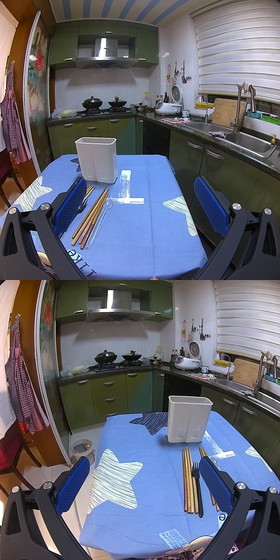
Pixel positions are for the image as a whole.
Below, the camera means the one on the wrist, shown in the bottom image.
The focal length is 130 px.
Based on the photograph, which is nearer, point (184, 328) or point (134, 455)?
point (134, 455)

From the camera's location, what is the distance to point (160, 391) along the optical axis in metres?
1.743

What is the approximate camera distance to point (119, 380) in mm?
1663

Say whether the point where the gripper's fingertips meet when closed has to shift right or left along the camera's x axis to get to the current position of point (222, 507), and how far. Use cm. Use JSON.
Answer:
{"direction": "right", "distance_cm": 4.9}

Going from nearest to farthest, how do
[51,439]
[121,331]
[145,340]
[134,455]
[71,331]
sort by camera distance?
[134,455]
[51,439]
[71,331]
[121,331]
[145,340]

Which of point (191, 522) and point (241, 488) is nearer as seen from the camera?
point (241, 488)

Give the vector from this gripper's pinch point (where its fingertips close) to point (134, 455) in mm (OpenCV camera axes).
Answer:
(-23, 79, 293)

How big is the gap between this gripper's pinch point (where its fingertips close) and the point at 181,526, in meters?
0.226

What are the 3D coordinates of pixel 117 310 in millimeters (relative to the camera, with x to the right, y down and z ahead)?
(-308, -1407, 1260)

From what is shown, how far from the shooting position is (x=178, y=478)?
0.330m

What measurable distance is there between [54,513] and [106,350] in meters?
1.946

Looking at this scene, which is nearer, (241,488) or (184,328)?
(241,488)

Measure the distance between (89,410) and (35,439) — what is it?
84.0 centimetres

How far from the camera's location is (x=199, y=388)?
3.630 ft

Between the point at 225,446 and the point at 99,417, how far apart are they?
1.636 metres

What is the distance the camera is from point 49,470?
113.8 centimetres

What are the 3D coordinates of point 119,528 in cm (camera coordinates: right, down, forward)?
(-4.6, 23.2, 21.3)

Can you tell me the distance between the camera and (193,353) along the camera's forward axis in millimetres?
1560

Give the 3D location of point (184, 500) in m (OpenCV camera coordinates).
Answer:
(0.107, 0.196, 0.265)

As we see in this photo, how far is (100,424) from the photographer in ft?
6.085

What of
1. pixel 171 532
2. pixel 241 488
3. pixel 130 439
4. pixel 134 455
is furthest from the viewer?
pixel 130 439

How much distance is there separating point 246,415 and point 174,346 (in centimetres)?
163.1

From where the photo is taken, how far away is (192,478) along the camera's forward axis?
0.323m

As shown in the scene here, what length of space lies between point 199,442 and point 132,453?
0.256 meters

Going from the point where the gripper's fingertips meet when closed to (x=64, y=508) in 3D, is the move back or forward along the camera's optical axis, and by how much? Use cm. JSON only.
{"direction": "back", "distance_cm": 6.8}

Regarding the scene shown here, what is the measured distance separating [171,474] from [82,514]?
34.85 inches

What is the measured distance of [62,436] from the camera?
4.102 feet
